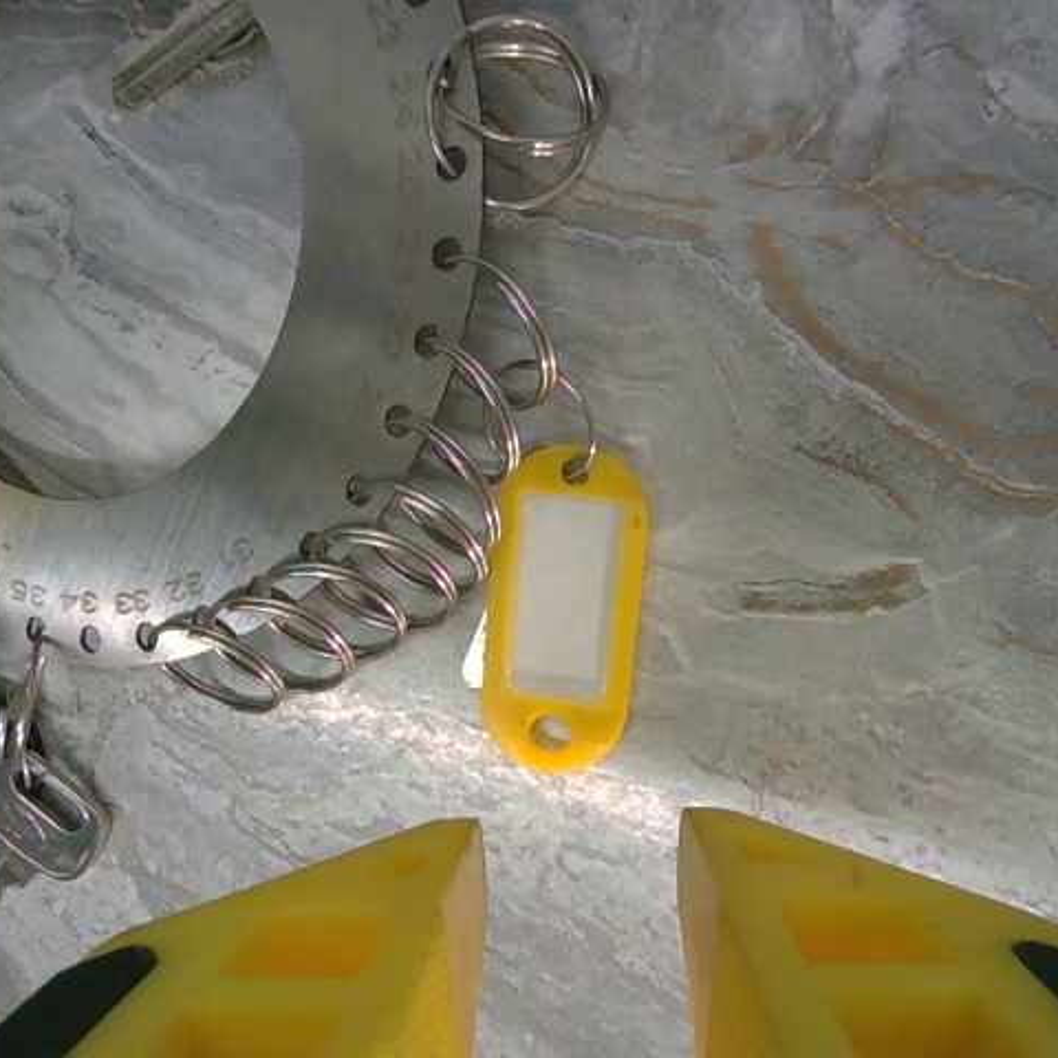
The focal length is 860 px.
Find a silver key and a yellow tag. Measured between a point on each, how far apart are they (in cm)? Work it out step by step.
Silver key: at (12, 834), depth ~ 15.4 cm
Yellow tag: at (567, 607), depth ~ 12.6 cm
Gap across the image ~ 11.0 cm
Depth gap = 15.4 - 12.6 = 2.8 cm
Total distance = sqrt(gap across the image**2 + depth gap**2) = sqrt(11.0**2 + 2.8**2) = 11.4 cm
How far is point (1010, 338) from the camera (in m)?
0.109
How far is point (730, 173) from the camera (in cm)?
11.4
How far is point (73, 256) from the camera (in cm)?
14.0
